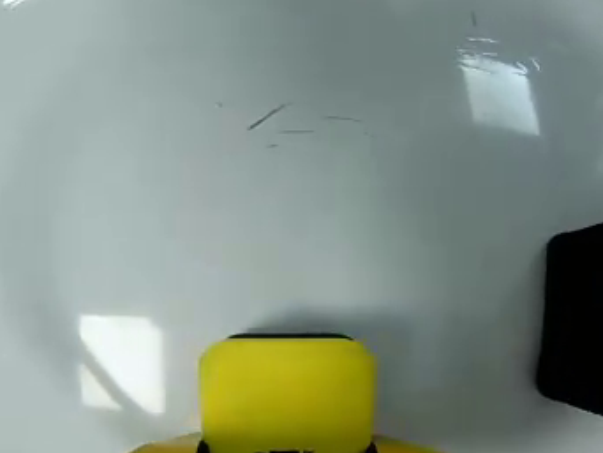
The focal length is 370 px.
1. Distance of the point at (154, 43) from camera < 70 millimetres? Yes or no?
No.
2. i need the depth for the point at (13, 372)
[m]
The camera is 0.122 metres from the point at (13, 372).
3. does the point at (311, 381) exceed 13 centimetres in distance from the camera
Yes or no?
No.
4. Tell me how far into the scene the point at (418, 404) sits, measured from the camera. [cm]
12.4 centimetres from the camera.
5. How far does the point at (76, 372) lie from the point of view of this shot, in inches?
I'd estimate 4.9 inches.
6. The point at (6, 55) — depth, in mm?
I'd say 158 millimetres.
